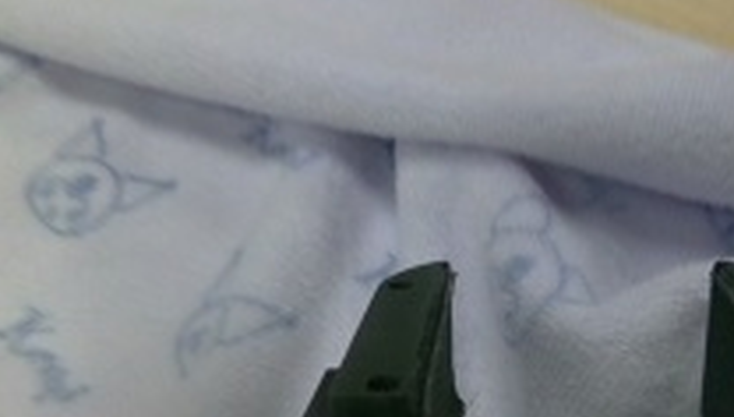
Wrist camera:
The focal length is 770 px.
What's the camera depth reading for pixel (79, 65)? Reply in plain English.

Approximately 19.1 cm.

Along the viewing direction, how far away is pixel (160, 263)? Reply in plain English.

I'd estimate 15.7 cm.

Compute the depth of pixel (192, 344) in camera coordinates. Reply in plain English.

Approximately 13.9 cm.

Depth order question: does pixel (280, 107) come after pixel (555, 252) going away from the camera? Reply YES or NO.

YES

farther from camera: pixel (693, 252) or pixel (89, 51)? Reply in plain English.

I think pixel (89, 51).

